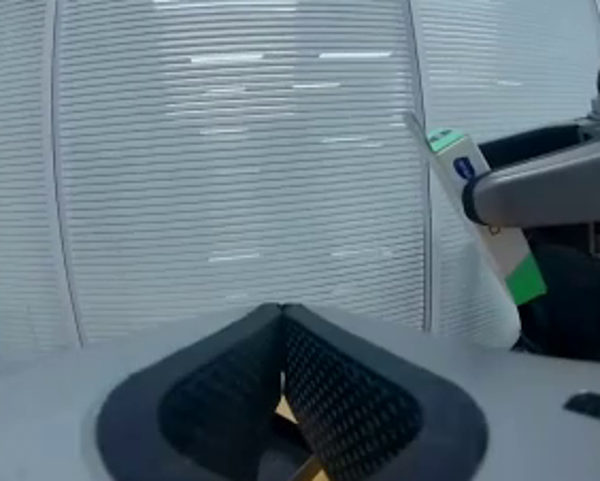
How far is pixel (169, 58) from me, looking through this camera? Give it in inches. I'd estimate 28.8 inches.
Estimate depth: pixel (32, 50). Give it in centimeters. Depth: 63.6 centimeters.
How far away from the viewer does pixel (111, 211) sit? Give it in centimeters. Somewhere near 81.1 centimeters.
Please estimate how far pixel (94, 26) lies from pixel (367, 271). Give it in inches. My estimate is 42.9 inches.
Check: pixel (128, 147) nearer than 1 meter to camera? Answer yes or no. Yes
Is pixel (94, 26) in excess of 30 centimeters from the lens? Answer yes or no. Yes
